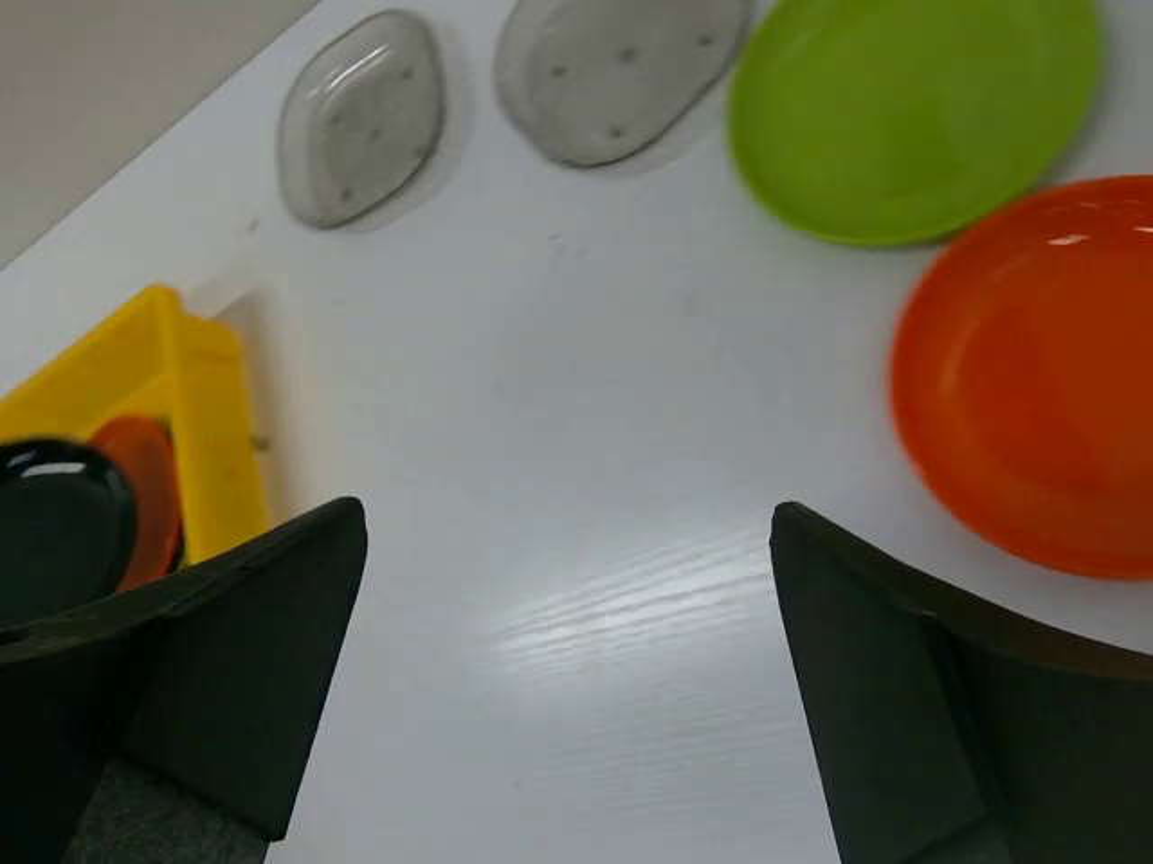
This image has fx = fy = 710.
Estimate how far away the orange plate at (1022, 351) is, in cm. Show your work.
Actual size: about 13.9 cm
Edges: (1022, 202), (1022, 555)
Apparent size = 555 - 202 = 353 px
Distance from the camera = focal length * actual size / apparent size = 710 * 13.9 / 353 = 28.0 cm
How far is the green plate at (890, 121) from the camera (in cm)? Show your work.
Actual size: about 14.5 cm
Edges: (730, 122), (1080, 122)
Apparent size = 1080 - 730 = 350 px
Distance from the camera = focal length * actual size / apparent size = 710 * 14.5 / 350 = 29.4 cm
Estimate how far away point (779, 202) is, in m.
0.332
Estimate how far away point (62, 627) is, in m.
0.081
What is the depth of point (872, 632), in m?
0.095
